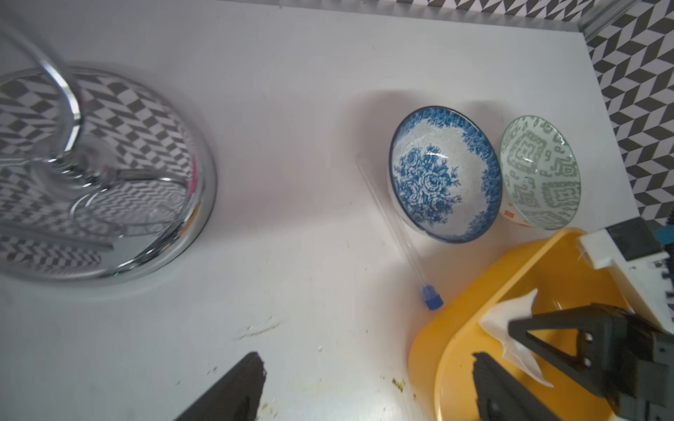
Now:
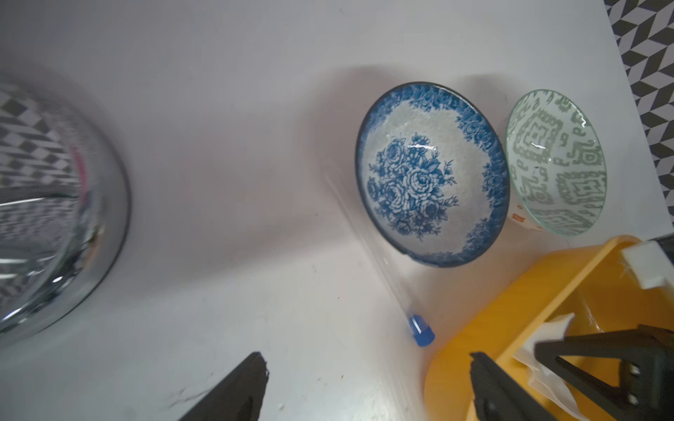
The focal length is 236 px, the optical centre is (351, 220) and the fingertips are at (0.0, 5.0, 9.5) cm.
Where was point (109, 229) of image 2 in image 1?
[204, 206]
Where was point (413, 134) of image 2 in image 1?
[428, 145]
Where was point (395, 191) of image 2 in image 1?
[412, 188]
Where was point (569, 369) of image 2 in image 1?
[538, 343]
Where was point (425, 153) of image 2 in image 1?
[437, 160]
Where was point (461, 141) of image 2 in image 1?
[465, 152]
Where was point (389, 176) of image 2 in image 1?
[408, 177]
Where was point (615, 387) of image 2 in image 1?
[573, 356]
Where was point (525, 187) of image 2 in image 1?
[517, 192]
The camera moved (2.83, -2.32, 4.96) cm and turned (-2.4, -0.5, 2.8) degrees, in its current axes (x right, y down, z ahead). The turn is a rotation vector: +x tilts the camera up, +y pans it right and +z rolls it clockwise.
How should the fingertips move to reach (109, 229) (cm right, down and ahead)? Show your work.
In image 1: (204, 206)
Lens distortion: small
With the camera's turn undone = (204, 206) rotated by (2.4, 0.5, -2.8) degrees = (206, 203)
Disparity in x = 206 − 109 = 97 px
Pixels from centre = 206 − 351 = -145 px
Depth = (focal length × move right − pixels from centre × move ahead) ÷ disparity = (236 × 2.83 − (-145) × 4.96) ÷ 97 = (667.88 − (-719.2)) ÷ 97 = 1387.08 ÷ 97 = 14.3 cm
Right of the camera = (x − centre x) × depth ÷ focal length = (109 − 351) × 14.3 ÷ 236 = -14.7 cm
Down from the camera = (y − centre y) × depth ÷ focal length = (229 − 220) × 14.3 ÷ 236 = 0.5 cm
Offset = (right, down, depth) − fingertips = (-14.7, 0.5, 14.3) − (0.0, 5.0, 9.5) = (-14.7, -4.5, 4.8) cm
Between the fingers? no
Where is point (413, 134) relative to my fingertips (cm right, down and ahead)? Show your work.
In image 1: (428, 145)
Lens distortion: small
With the camera's turn undone = (428, 145) rotated by (2.4, 0.5, -2.8) degrees = (427, 130)
Disparity in x = 427 − 413 = 14 px
Pixels from centre = 427 − 351 = 76 px
Depth = (focal length × move right − pixels from centre × move ahead) ÷ disparity = (236 × 2.83 − 76 × 4.96) ÷ 14 = (667.88 − 376.96) ÷ 14 = 290.92 ÷ 14 = 20.8 cm
Right of the camera ≈ 5.4 cm
Down from the camera ≈ -7.1 cm
Offset = (right, down, depth) − fingertips = (5.4, -7.1, 20.8) − (0.0, 5.0, 9.5) = (5.4, -12.1, 11.3) cm
Between the fingers? no
